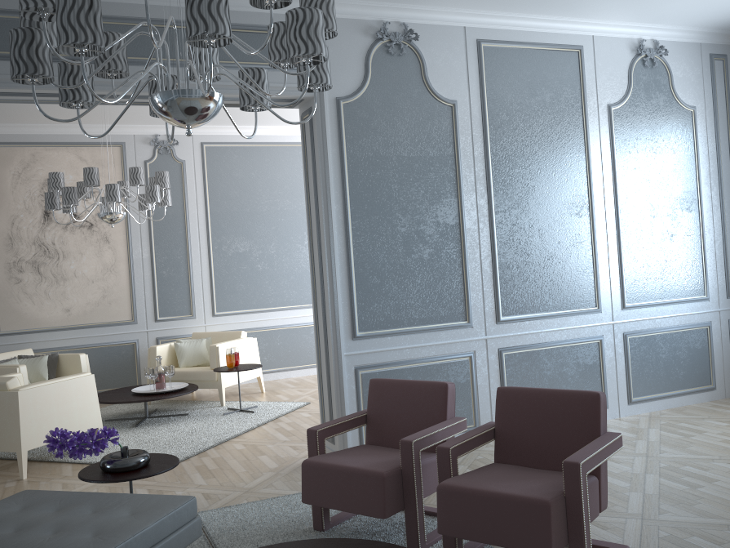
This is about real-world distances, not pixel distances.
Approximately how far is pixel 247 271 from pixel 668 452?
15.8 feet

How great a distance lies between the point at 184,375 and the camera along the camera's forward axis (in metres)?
6.57

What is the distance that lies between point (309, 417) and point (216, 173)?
312 centimetres

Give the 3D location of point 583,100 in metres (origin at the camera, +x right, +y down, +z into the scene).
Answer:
(1.50, -1.20, 4.97)

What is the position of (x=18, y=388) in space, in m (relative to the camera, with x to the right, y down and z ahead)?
(-2.20, 0.72, 4.57)

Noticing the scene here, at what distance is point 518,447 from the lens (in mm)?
2979

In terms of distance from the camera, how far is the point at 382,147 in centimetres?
439

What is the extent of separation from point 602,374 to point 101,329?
478 cm

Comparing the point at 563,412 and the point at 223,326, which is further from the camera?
the point at 223,326

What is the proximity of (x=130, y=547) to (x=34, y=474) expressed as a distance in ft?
8.75

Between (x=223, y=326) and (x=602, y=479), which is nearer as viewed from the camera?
(x=602, y=479)

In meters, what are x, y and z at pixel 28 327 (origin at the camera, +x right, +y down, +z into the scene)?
(-3.23, 0.52, 6.93)

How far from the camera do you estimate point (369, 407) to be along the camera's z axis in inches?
138

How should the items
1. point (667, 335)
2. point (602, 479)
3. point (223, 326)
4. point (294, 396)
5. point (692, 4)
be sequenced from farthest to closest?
point (223, 326) → point (294, 396) → point (667, 335) → point (692, 4) → point (602, 479)

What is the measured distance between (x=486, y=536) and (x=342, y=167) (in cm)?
239

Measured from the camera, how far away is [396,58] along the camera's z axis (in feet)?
14.6

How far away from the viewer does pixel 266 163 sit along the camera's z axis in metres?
7.85

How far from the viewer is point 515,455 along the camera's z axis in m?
2.98

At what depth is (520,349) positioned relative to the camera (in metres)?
4.73

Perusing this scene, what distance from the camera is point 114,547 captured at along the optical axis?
2.24 m

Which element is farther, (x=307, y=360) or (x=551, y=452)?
(x=307, y=360)

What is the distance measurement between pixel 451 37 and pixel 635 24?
57.5 inches

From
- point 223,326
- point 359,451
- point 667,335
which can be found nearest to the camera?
point 359,451
